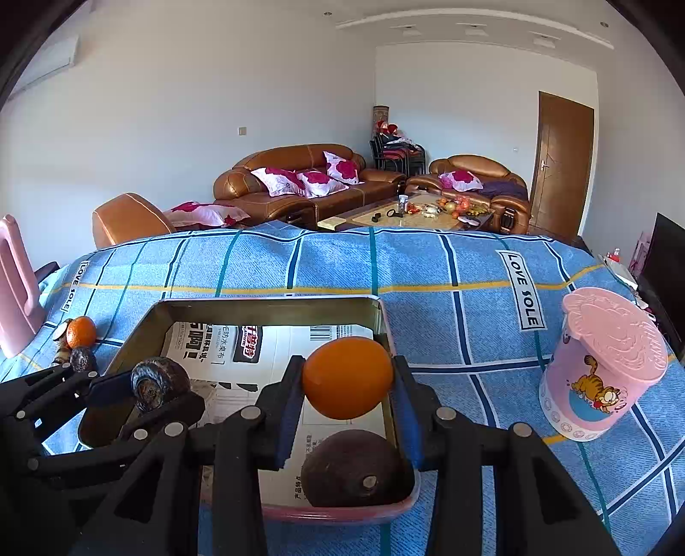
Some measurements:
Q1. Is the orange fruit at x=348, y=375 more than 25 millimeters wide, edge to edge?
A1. yes

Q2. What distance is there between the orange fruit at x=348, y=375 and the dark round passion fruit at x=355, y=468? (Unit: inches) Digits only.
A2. 1.6

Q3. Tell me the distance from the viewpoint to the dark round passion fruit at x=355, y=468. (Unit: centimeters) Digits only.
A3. 9.2

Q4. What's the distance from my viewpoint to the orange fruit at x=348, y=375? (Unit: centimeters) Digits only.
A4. 10.1

